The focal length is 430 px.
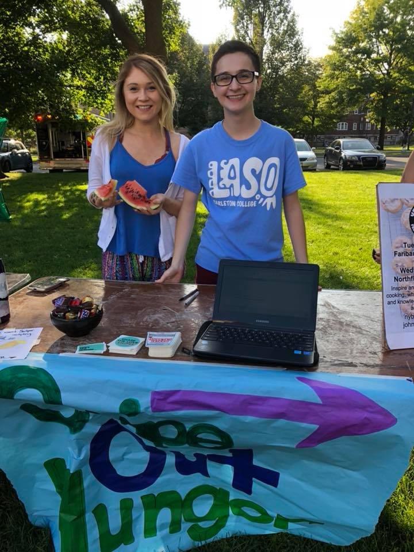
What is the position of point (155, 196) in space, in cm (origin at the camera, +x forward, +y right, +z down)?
(254, -30, -47)

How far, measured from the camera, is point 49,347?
1.87 metres

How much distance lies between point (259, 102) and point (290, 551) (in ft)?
129

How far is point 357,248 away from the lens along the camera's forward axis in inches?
282

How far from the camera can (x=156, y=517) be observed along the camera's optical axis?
1940mm

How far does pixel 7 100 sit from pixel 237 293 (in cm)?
1547

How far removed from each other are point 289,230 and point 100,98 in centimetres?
1651

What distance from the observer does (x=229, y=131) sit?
2359 millimetres

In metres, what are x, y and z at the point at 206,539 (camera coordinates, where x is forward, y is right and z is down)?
(1.98, 0.00, 1.21)

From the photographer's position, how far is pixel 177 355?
180 cm

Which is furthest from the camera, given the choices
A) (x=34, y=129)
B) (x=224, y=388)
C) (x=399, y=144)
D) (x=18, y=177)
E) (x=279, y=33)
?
(x=399, y=144)

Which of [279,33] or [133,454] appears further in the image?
[279,33]

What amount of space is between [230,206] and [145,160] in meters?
0.79

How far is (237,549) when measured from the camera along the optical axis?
213 cm

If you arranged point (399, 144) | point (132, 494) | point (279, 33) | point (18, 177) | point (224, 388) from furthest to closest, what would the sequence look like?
point (399, 144) → point (279, 33) → point (18, 177) → point (132, 494) → point (224, 388)

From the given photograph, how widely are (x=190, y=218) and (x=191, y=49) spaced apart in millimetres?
48064

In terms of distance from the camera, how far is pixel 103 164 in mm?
2764

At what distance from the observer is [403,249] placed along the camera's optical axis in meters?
1.81

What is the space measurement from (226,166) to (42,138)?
21.5m

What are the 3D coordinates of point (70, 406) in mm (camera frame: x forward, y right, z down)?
(1748, -556, 532)

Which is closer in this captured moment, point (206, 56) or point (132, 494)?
point (132, 494)

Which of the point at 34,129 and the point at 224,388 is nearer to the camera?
the point at 224,388

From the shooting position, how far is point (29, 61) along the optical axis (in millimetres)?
14398
